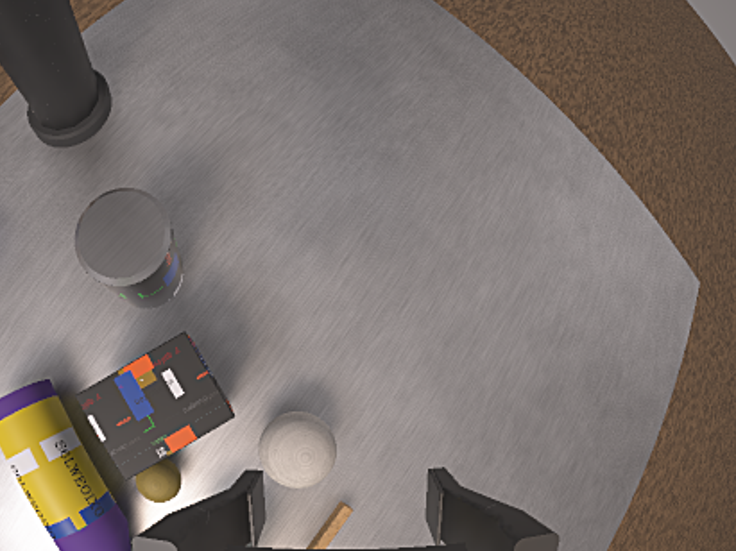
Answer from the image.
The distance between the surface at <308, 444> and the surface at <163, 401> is 11 cm.
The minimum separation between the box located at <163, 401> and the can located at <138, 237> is 4 cm.
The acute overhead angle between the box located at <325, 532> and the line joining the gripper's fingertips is 54 degrees.
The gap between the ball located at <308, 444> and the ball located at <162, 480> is 7 cm.
